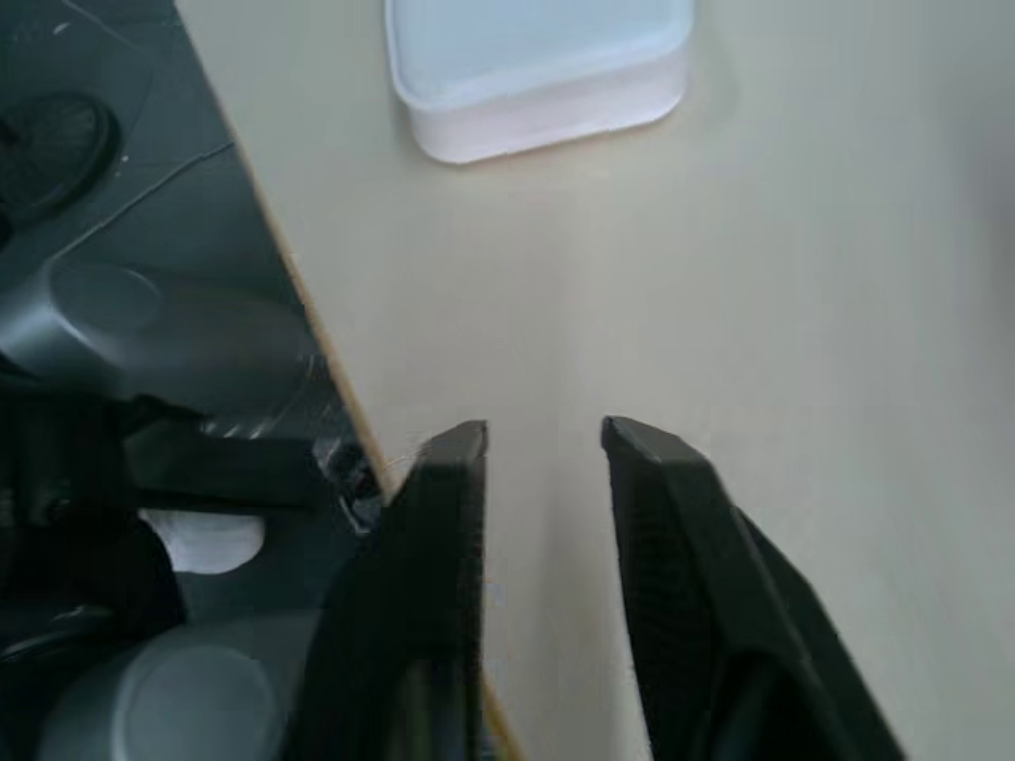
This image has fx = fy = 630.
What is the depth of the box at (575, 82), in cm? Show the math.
Physical size ~ 8.0 cm
Opposite edges: (392, 82), (685, 82)
Apparent size = 685 - 392 = 293 px
Distance = focal length * physical size / apparent size = 630 * 8.0 / 293 = 17.2 cm
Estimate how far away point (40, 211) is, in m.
0.921
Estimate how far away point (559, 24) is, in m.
0.164
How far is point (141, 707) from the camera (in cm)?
22.5
